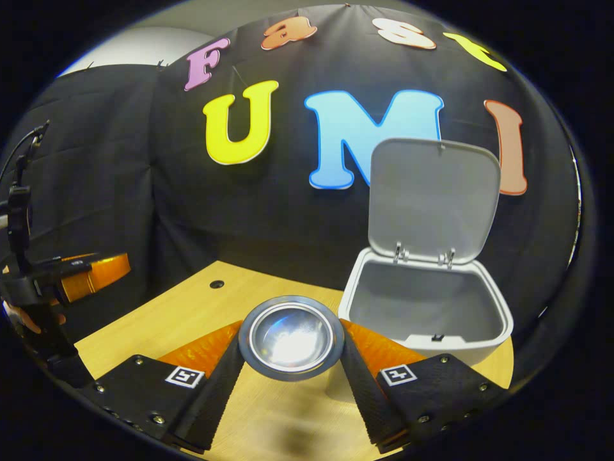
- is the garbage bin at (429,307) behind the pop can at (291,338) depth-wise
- Yes
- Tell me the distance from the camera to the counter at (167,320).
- 45.1cm from the camera.
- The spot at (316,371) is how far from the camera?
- The depth is 9.5cm.
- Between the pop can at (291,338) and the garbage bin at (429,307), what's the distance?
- roughly 32.3cm
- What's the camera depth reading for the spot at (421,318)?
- Maybe 32.5cm.
